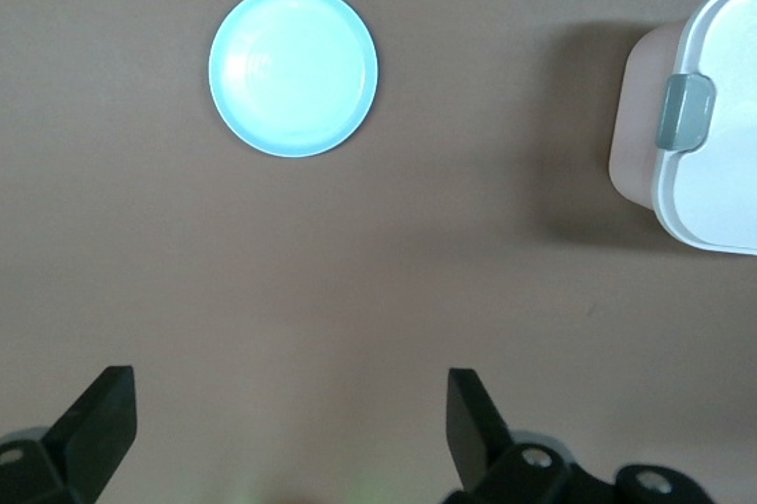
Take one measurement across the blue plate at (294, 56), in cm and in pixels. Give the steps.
Real span ≈ 18.5 cm
Edges: (209, 71), (377, 71)
Apparent span = 377 − 209 = 168 px
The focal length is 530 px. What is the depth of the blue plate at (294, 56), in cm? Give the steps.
Depth = focal length × real span / apparent span = 530 × 18.5 / 168 = 58.4 cm
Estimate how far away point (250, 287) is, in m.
0.644
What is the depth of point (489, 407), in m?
0.128
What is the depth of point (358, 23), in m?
0.574
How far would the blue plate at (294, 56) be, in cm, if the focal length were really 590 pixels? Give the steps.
Depth = focal length × real span / apparent span = 590 × 18.5 / 168 = 65.0 cm
